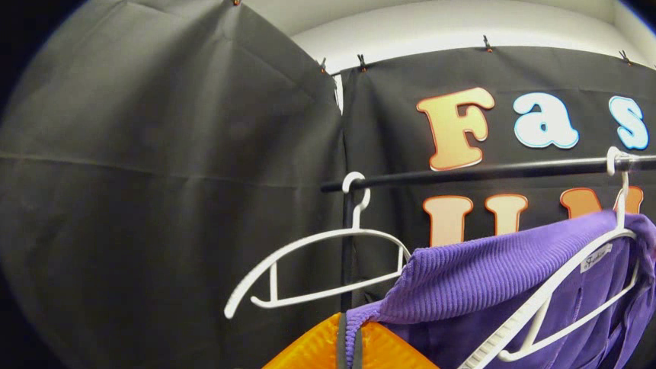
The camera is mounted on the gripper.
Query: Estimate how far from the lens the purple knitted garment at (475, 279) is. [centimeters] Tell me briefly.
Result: 11.3 centimetres from the camera.
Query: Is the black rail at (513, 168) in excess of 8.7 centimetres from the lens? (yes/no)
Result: yes
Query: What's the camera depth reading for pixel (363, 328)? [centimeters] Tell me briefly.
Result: About 10.7 centimetres.
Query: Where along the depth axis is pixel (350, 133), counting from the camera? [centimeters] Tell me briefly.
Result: About 93.0 centimetres from the camera.
